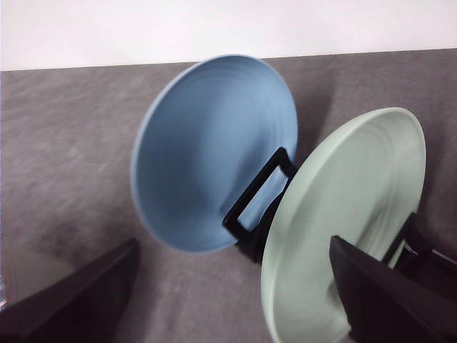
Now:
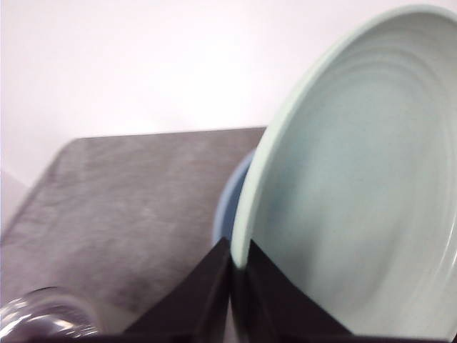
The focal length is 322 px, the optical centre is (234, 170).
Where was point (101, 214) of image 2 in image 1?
[22, 156]
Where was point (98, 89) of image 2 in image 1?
[11, 11]
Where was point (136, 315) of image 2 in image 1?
[60, 260]
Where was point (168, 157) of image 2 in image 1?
[99, 93]
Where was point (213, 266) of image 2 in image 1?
on the gripper
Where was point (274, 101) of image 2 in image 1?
[214, 30]
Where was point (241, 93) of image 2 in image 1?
[177, 19]
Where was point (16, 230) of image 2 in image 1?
out of view
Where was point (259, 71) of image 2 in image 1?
out of view
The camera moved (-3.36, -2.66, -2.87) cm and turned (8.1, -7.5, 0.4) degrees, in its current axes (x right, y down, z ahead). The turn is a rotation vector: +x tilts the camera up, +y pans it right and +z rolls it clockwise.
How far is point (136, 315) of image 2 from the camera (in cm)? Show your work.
In image 1: (60, 260)
Lens distortion: small
Without the rotation = (60, 260) rotated by (-8.1, 7.5, -0.4) degrees = (105, 305)
Parallax in x = 105 - 136 = -31 px
Pixels from centre = 105 - 234 = -129 px
Depth = (focal length * move right - pixels from centre * move ahead) / parallax = (322 * (-3.36) - (-129) * (-2.87)) / (-31) = (-1081.92 - 370.23) / (-31) = -1452.15 / (-31) = 46.8 cm
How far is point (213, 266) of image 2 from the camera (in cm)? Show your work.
In image 1: it moves with the camera, so can't triangulate
Estimated depth: about 9.9 cm
